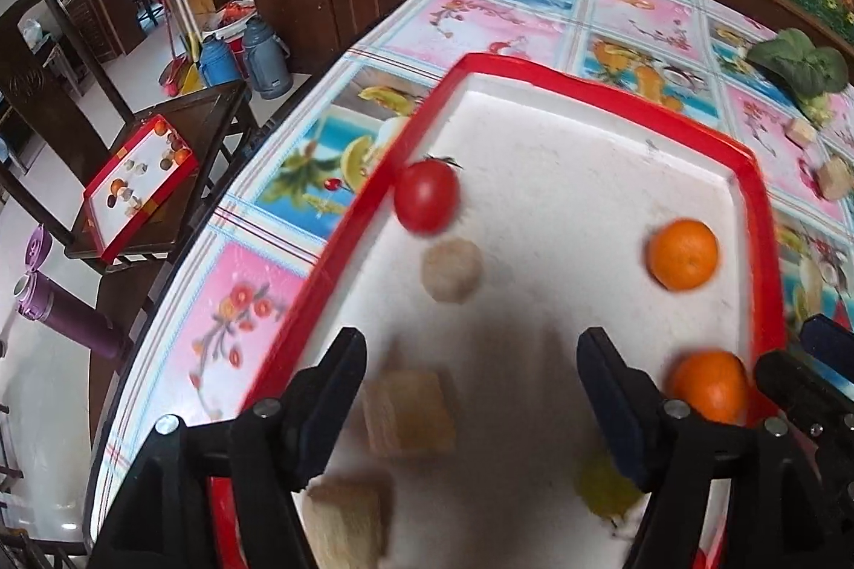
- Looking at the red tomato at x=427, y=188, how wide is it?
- ~2.8 cm
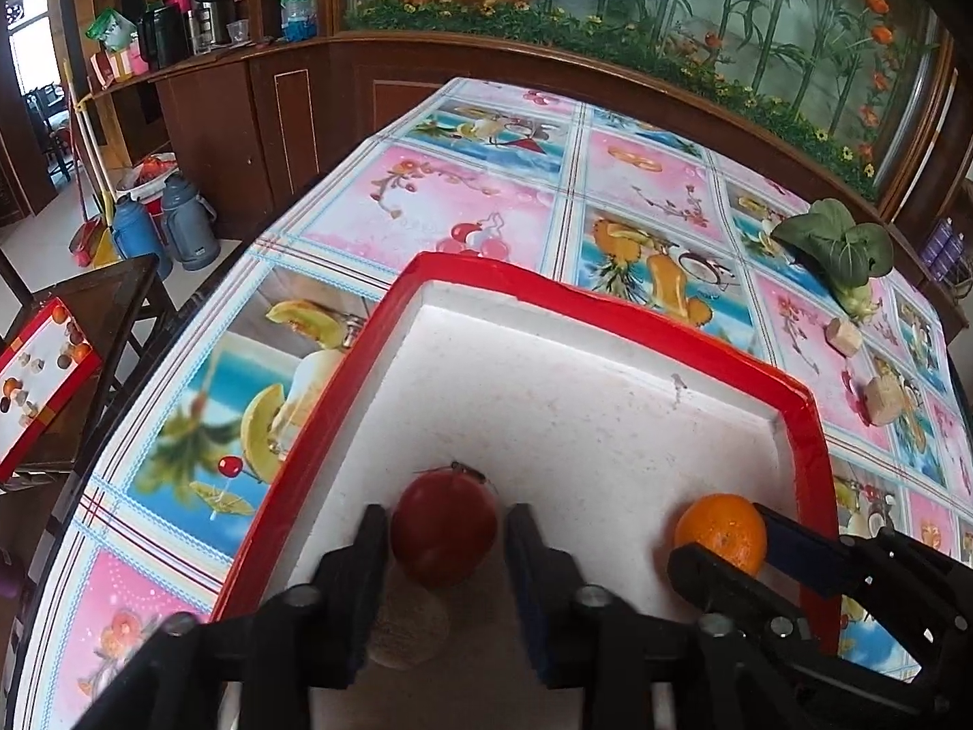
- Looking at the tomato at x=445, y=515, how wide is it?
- ~2.6 cm
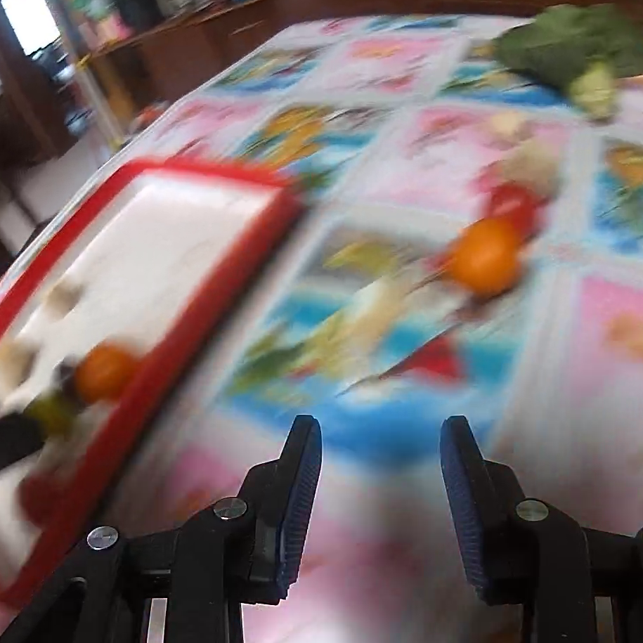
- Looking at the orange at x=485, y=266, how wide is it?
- ~3.3 cm
